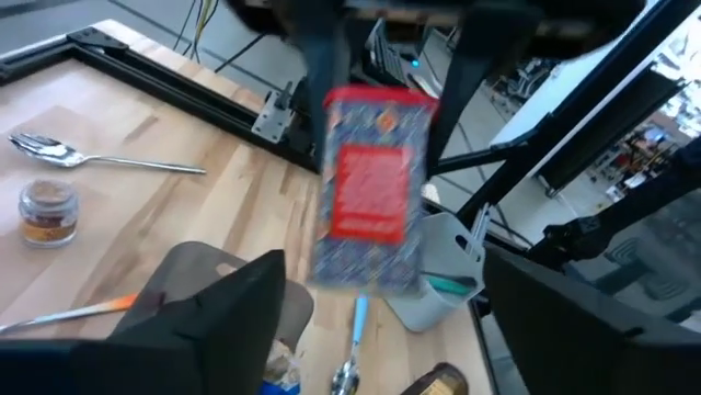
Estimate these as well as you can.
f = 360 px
Prompt: Depth comparison between pixel <60, 286> and pixel <585, 160>: which is farther?
Response: pixel <585, 160>

Prompt: Which sits closer to the camera, pixel <647, 96> or pixel <632, 212>, in this frame?
Response: pixel <632, 212>

Prompt: What's the camera depth reading for pixel <27, 137>? Use m.
Response: 0.378

Prompt: What's the as-the-crow-flies distance from pixel <653, 352> to pixel <292, 300>? Use m.
Response: 0.320

Prompt: Of the two, pixel <653, 352> and pixel <292, 300>, which is closest to the camera?
Response: pixel <653, 352>

Prompt: How distant is pixel <27, 137> from pixel <647, 96>? Use m.
Response: 5.190

